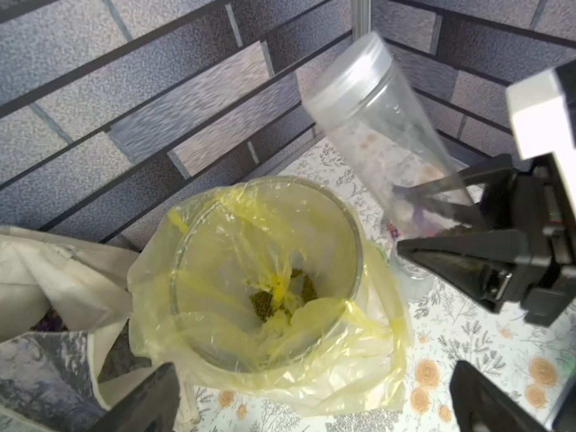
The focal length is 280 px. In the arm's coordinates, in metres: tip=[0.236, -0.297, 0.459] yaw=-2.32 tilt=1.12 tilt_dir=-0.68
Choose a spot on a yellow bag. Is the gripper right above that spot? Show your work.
Yellow bag: pixel (228, 245)
Where the gripper would land: (341, 411)
Gap right in the image ≈ -0.154 m
Gap up in the image ≈ 0.193 m
Image right, in the arm's axes = (cos(yaw), sin(yaw)) = (cos(-2.32), sin(-2.32)) = (-0.681, -0.732)
Image up, in the arm's axes = (-sin(yaw), cos(yaw)) = (0.732, -0.681)
Move = gap right · image right + gap up · image up = -0.154 · (-0.681, -0.732) + 0.193 · (0.732, -0.681) = (0.246, -0.019) m
Target = tip + move = (0.236, -0.297) + (0.246, -0.019) = (0.482, -0.316) m
Distance to move = √(0.246² + (-0.019)²) = 0.247 m
Lined up (within 0.02 m)? 0.247 ≥ 0.02, so no
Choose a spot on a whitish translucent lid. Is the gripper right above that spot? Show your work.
Whitish translucent lid: pixel (352, 76)
Where the gripper would land: (341, 411)
Gap right in the image ≈ 0.025 m
Gap up in the image ≈ 0.123 m
Image right, in the arm's axes = (cos(yaw), sin(yaw)) = (cos(-2.32), sin(-2.32)) = (-0.681, -0.732)
Image up, in the arm's axes = (-sin(yaw), cos(yaw)) = (0.732, -0.681)
Move = gap right · image right + gap up · image up = 0.025 · (-0.681, -0.732) + 0.123 · (0.732, -0.681) = (0.073, -0.102) m
Target = tip + move = (0.236, -0.297) + (0.073, -0.102) = (0.309, -0.399) m
Distance to move = √(0.073² + (-0.102)²) = 0.125 m
Lined up (within 0.02 m)? 0.125 ≥ 0.02, so no
